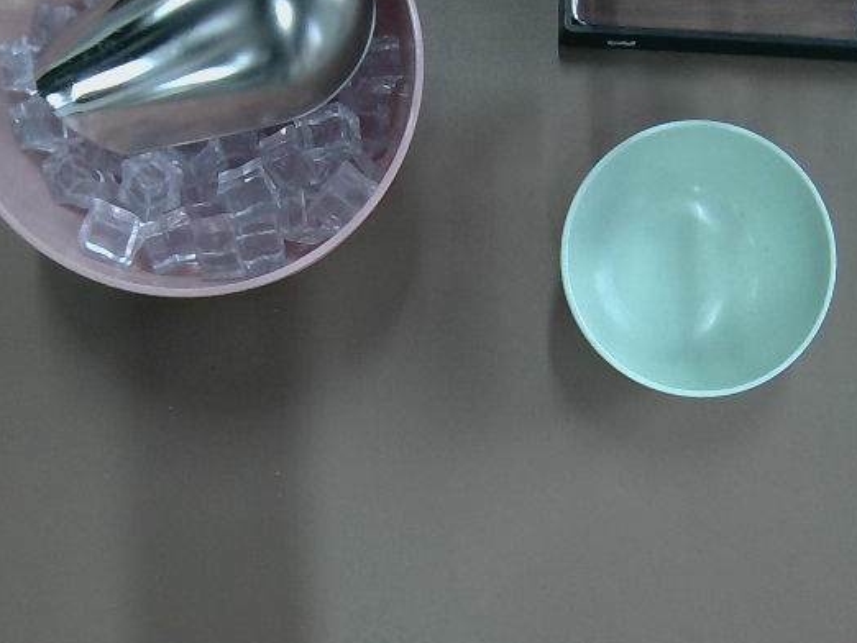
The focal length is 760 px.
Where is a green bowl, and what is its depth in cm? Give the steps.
Position in the image: (698, 240)
Edges: (698, 122), (698, 396)
Apparent size = 396 - 122 = 274 px
Actual size ≈ 13.6 cm
Depth = focal length * actual size / apparent size = 760 * 13.6 / 274 = 37.7 cm
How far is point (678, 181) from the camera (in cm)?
40.4
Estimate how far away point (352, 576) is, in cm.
40.8
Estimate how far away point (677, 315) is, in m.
0.416
